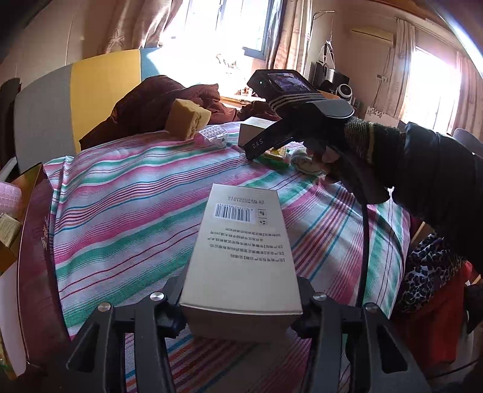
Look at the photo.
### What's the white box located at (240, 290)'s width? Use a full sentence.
To fit around the white box located at (240, 290), the fingers should spread 0.049 m.

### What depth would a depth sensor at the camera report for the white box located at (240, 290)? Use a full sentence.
The distance between the lens and the white box located at (240, 290) is 0.072 m.

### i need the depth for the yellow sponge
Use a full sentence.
From where the picture was taken, the yellow sponge is about 0.326 m away.

